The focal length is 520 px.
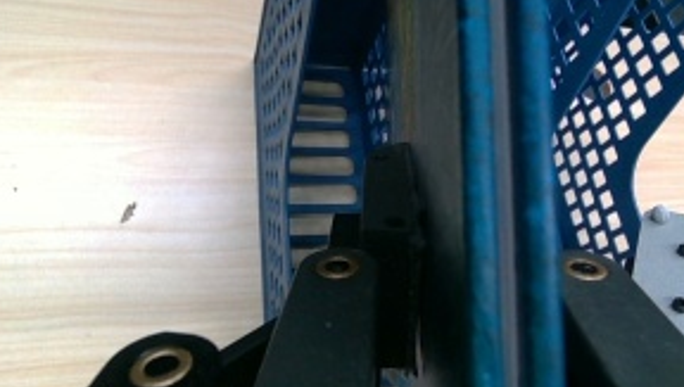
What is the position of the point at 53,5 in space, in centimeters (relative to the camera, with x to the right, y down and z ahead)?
(-21.6, -14.2, 39.9)

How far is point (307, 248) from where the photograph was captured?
371mm

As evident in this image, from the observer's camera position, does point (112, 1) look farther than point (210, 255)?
Yes

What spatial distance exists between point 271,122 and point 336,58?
0.416ft

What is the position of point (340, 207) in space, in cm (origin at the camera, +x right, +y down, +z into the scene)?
(0.0, 1.0, 38.5)

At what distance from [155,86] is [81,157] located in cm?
7.3

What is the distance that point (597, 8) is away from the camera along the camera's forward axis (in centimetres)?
27.0

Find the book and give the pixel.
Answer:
[480, 117]

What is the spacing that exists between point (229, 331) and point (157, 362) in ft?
0.94

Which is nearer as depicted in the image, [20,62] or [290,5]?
[290,5]

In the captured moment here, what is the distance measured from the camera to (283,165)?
28.2 centimetres

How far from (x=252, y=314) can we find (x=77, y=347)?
10.0cm

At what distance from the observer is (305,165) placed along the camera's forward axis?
0.40 meters

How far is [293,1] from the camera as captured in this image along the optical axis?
267 mm

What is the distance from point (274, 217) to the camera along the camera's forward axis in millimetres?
312

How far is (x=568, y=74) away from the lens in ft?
0.97

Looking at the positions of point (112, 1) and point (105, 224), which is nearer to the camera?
point (105, 224)

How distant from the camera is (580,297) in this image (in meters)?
0.07
